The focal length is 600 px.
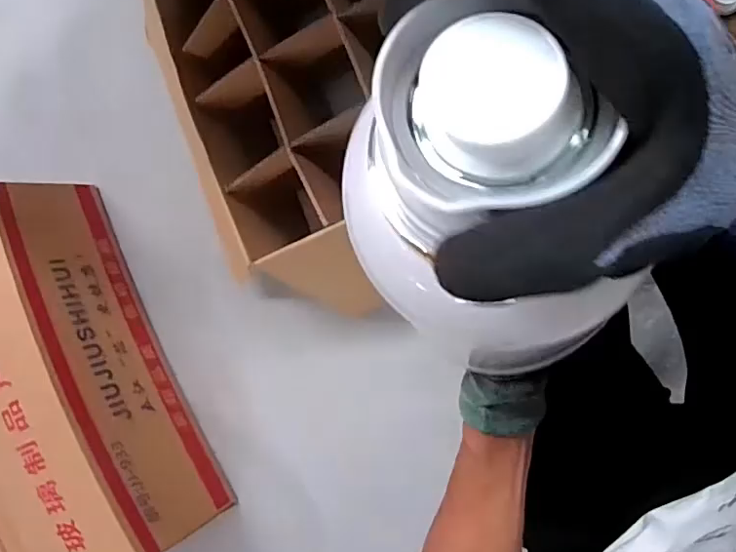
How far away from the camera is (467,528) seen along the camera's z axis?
0.373 meters

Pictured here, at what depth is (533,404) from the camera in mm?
348

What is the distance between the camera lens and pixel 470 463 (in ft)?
1.210

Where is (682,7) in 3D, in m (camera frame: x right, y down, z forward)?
(0.075, -0.061, 0.117)

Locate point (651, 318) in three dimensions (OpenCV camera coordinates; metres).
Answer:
(0.335, 0.058, 0.653)

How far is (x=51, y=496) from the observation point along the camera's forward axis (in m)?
0.826

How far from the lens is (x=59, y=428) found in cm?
81.0

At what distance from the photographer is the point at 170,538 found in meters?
0.872

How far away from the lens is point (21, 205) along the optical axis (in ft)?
2.960

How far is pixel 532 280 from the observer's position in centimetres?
13.3

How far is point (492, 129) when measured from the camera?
0.459ft

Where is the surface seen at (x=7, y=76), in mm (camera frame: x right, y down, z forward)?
(-889, -459, 1211)

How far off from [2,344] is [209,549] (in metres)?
0.609
